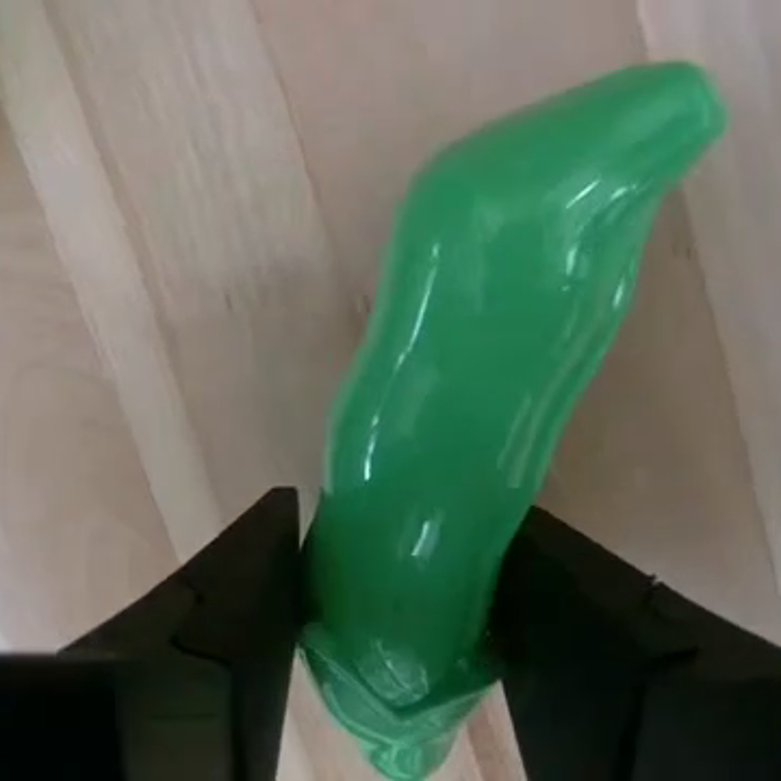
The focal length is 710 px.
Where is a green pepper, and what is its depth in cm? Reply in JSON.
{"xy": [497, 413], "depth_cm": 7.6}
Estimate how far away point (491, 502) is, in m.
0.080
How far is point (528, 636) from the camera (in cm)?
8.4
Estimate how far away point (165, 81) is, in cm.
10.6
